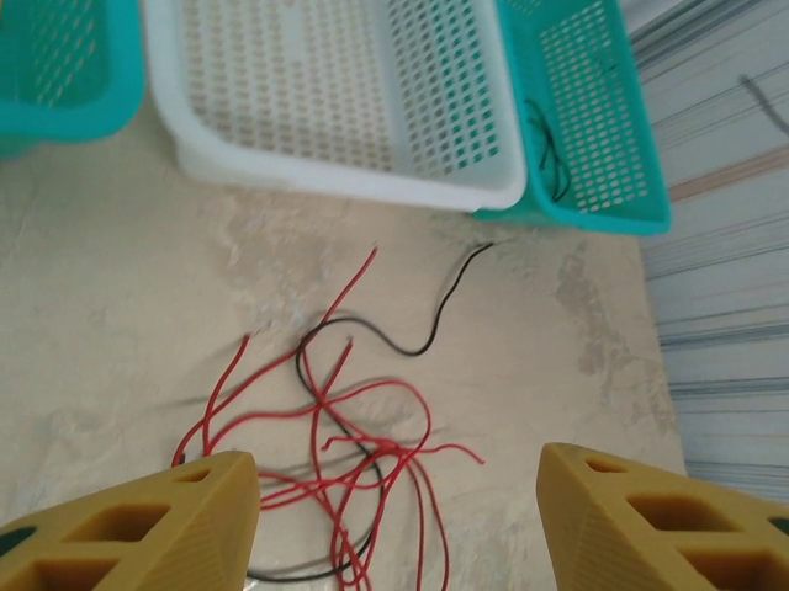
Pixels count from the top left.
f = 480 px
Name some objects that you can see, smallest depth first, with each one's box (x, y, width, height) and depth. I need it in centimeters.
teal plastic basket: [0, 0, 144, 158], 22.2 cm
red wire: [173, 247, 310, 344], 33.0 cm
white plastic basket: [145, 0, 381, 211], 43.2 cm
teal plastic basket: [476, 0, 195, 235], 58.7 cm
black wire: [525, 98, 47, 105], 59.5 cm

